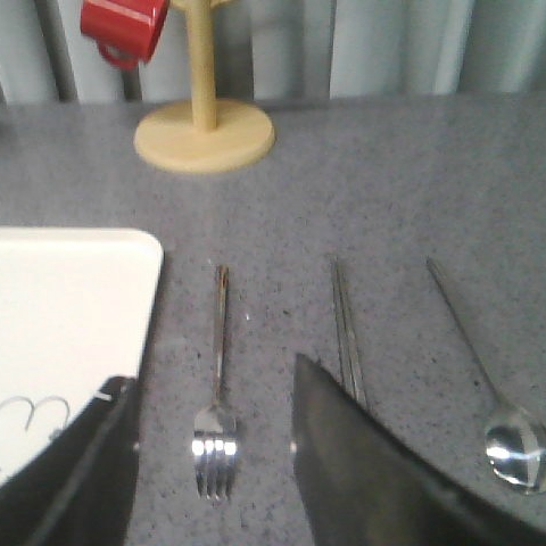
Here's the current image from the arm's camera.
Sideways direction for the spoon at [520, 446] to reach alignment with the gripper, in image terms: left.
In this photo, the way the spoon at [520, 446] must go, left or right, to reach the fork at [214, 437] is left.
